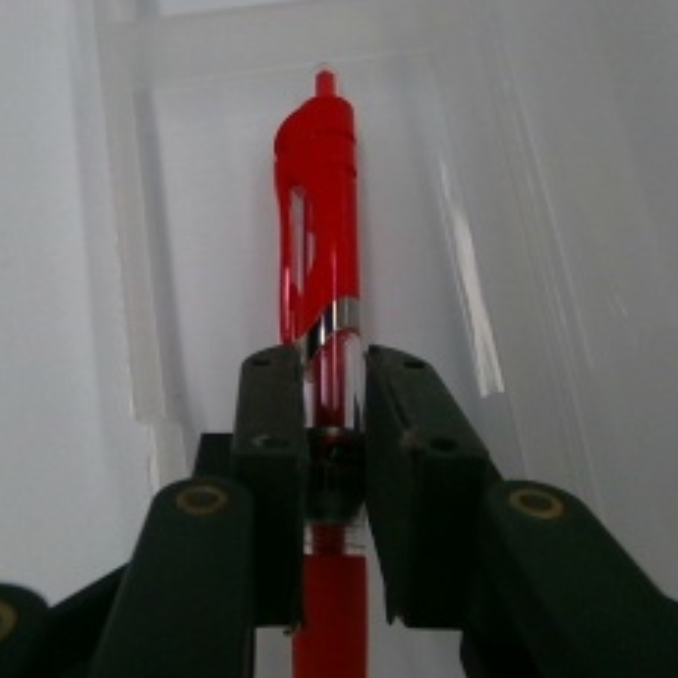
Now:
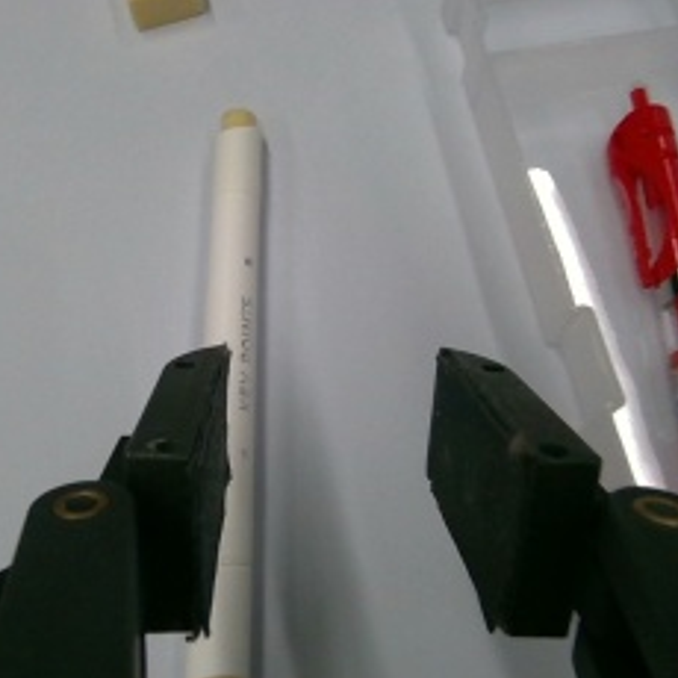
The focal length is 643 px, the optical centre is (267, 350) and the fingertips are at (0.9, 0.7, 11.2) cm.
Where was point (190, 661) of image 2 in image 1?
out of view
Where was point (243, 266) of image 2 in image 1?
out of view
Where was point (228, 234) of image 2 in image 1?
out of view
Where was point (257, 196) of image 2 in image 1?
out of view
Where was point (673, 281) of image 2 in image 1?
[311, 338]
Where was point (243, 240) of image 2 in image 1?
out of view
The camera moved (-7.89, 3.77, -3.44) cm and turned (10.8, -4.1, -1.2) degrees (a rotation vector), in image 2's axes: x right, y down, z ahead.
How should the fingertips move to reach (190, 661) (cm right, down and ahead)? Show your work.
In image 1: out of view, so can't triangulate
Depth by eye ≈ 12.6 cm
Right of the camera = (x − centre x) × depth / focal length = (190 − 267) × 12.6 / 643 = -1.5 cm
Down from the camera = (y − centre y) × depth / focal length = (661 − 350) × 12.6 / 643 = 6.1 cm
Offset = (right, down, depth) − fingertips = (-1.5, 6.1, 12.6) − (0.9, 0.7, 11.2) = (-2.4, 5.4, 1.4) cm
Between the fingers? no
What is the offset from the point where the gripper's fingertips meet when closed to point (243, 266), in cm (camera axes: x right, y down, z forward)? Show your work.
In image 1: out of view, so can't triangulate
Depth by eye ≈ 15.8 cm
Right of the camera = (x − centre x) × depth / focal length = (243 − 267) × 15.8 / 643 = -0.6 cm
Down from the camera = (y − centre y) × depth / focal length = (266 − 350) × 15.8 / 643 = -2.1 cm
Offset = (right, down, depth) − fingertips = (-0.6, -2.1, 15.8) − (0.9, 0.7, 11.2) = (-1.5, -2.8, 4.6) cm
Between the fingers? no
